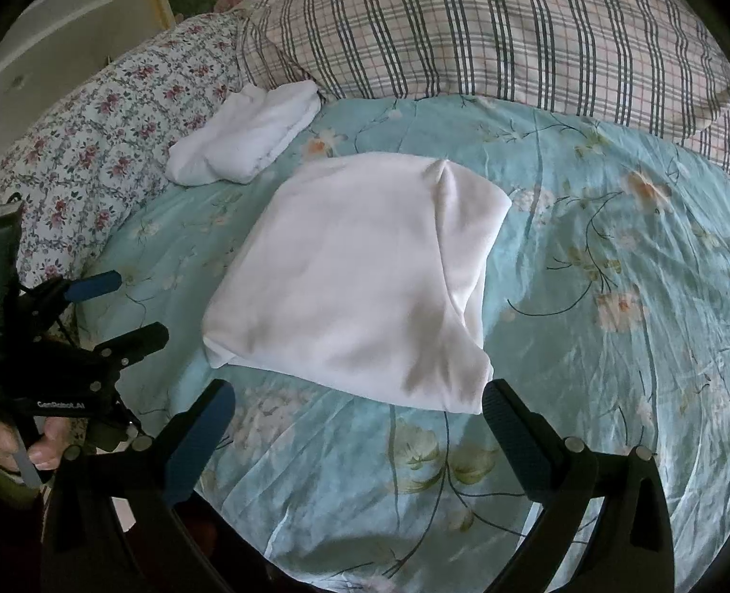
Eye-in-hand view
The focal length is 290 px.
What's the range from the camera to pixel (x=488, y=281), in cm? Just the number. 27.1
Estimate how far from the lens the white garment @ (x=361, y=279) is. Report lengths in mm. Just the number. 243
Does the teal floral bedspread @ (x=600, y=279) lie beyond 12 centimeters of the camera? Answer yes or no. Yes.
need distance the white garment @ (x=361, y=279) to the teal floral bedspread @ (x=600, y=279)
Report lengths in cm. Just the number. 23.9
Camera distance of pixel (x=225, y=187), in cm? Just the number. 54.9
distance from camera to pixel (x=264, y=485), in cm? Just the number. 18.6
